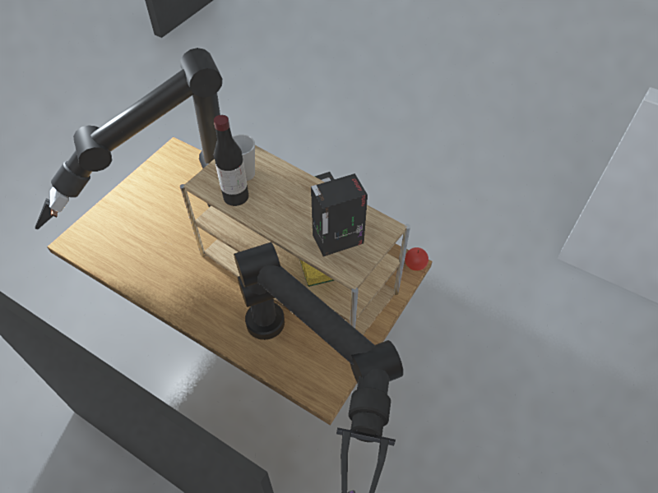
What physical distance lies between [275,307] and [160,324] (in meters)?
1.02

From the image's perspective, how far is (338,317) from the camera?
112.4cm

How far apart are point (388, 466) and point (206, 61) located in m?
1.43

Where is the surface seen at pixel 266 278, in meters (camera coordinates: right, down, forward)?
(-0.125, 0.064, 1.156)

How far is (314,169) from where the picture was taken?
2.81 m

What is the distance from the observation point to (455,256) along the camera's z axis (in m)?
2.50

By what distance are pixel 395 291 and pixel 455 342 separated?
85.7cm

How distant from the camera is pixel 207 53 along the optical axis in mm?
1351

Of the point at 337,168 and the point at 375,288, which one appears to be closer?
the point at 375,288

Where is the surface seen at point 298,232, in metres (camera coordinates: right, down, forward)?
(-0.068, -0.032, 1.280)

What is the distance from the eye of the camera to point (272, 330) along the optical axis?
1.41 meters

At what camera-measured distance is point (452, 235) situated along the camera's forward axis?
2565mm

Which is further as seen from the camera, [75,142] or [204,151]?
[204,151]

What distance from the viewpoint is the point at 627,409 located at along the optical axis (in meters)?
2.09

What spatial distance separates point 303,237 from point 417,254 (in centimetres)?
38.3

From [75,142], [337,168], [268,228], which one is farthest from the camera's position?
[337,168]

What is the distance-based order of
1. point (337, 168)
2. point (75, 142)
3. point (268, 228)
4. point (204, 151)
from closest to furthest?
point (268, 228)
point (75, 142)
point (204, 151)
point (337, 168)

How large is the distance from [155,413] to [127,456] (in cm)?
108.3

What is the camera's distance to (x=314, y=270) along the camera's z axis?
1.34 m

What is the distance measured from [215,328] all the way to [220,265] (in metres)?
0.19

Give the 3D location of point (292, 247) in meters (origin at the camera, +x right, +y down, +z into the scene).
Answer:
(-0.080, 0.003, 1.254)

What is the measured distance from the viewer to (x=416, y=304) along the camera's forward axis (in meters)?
2.35

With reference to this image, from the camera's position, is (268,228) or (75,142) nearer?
(268,228)
